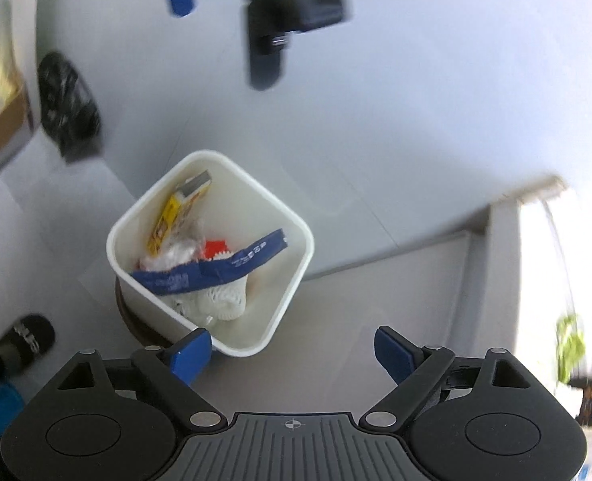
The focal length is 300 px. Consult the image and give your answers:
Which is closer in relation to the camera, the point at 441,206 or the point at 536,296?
the point at 536,296

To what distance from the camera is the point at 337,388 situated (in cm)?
27.9

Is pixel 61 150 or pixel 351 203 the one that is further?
pixel 61 150

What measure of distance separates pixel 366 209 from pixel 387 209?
30 millimetres

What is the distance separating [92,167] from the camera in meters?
0.676

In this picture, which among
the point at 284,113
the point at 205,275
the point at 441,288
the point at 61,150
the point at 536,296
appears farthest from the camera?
the point at 61,150

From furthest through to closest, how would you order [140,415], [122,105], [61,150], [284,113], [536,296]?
[61,150] > [122,105] > [284,113] > [536,296] > [140,415]

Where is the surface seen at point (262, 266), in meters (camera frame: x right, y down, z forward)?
(-0.054, 0.043, 0.486)

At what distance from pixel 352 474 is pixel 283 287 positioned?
37.8cm

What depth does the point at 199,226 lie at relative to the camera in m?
0.491

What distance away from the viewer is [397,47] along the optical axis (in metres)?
0.227

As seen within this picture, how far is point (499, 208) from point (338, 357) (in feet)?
0.802

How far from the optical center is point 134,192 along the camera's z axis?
70.2 centimetres

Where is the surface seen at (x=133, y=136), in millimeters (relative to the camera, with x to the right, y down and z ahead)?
(-337, -223, 538)

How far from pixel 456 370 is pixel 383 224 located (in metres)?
0.318

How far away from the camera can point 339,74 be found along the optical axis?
277 mm

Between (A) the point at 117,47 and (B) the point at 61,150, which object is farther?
(B) the point at 61,150

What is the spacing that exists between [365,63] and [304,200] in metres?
0.216

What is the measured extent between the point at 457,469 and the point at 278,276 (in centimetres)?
41.7

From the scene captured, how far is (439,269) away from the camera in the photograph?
1.004 feet

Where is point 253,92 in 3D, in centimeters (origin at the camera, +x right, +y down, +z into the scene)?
(-5.3, -18.5, 34.2)

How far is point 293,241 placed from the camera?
0.445 metres

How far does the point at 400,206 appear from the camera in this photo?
0.349 m
